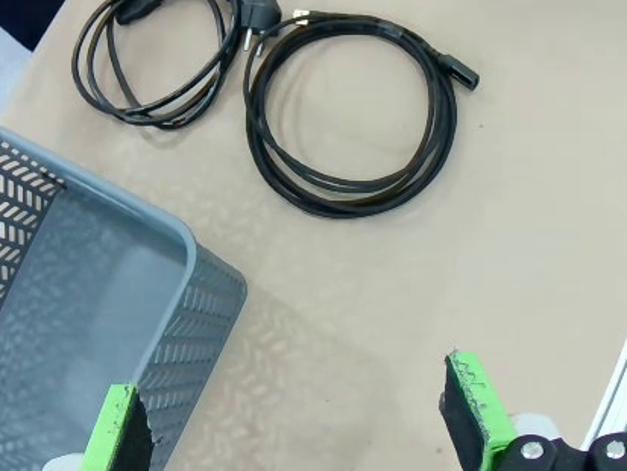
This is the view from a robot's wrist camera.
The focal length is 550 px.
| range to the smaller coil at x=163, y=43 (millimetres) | 467 |
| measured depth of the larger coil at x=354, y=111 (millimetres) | 420 |
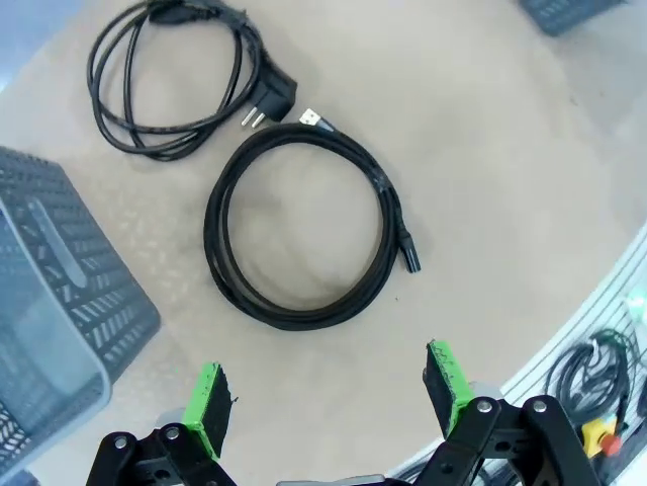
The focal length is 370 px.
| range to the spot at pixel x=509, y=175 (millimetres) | 314 |
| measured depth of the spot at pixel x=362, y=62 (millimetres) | 294 |
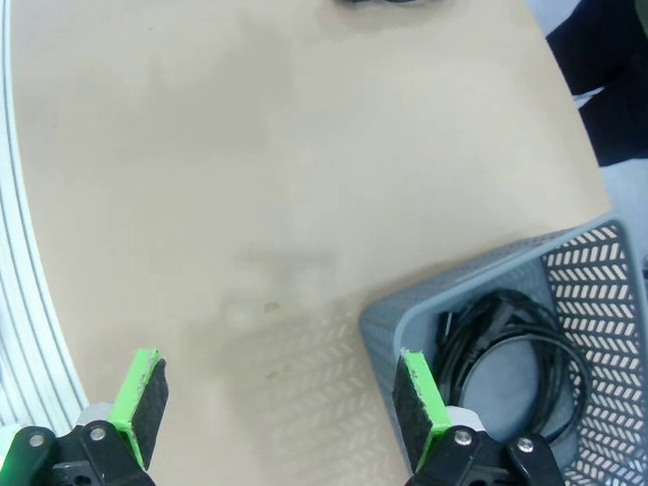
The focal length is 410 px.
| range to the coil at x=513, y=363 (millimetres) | 370 |
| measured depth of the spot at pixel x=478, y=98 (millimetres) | 388 |
